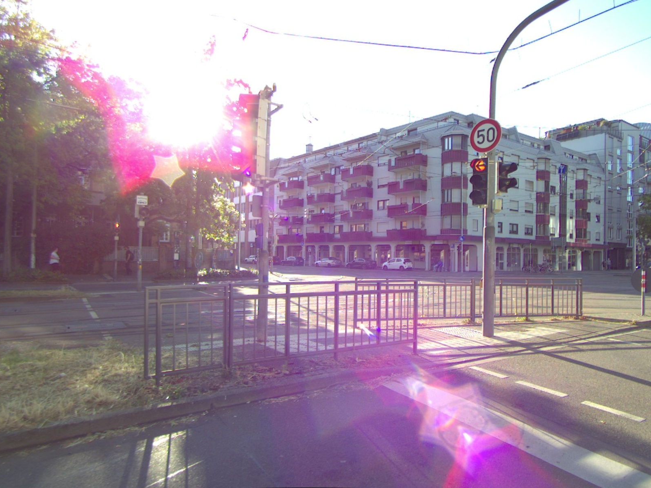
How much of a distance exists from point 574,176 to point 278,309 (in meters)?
63.5

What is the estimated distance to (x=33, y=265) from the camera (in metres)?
19.7

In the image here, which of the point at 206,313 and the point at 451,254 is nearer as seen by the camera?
the point at 206,313

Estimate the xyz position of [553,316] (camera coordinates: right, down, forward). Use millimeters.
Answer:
(5200, 1594, 9344)

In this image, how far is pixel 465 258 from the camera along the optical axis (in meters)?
47.4

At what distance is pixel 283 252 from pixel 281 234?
3351mm

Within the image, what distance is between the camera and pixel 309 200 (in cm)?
6093

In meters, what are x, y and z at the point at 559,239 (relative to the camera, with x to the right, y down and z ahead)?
(28.68, -0.49, 50.40)

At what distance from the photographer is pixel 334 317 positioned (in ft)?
30.3

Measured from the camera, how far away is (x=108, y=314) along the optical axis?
9.21 m

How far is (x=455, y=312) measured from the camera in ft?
34.3

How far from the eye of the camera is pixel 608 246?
71.5 meters

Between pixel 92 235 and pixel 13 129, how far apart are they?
7771 millimetres

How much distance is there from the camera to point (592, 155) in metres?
66.4

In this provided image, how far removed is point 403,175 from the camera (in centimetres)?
4960

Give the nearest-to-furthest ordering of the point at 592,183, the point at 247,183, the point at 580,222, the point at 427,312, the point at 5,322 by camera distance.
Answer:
the point at 247,183 → the point at 5,322 → the point at 427,312 → the point at 580,222 → the point at 592,183

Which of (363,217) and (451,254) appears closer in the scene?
(451,254)

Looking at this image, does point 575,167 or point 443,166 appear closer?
point 443,166

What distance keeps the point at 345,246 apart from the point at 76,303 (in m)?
46.6

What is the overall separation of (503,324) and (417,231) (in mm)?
38715

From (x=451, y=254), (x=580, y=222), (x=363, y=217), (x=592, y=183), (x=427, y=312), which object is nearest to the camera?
(x=427, y=312)

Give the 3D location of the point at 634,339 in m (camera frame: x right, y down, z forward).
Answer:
(5.17, 1.55, 6.93)

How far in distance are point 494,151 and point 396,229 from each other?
4119cm
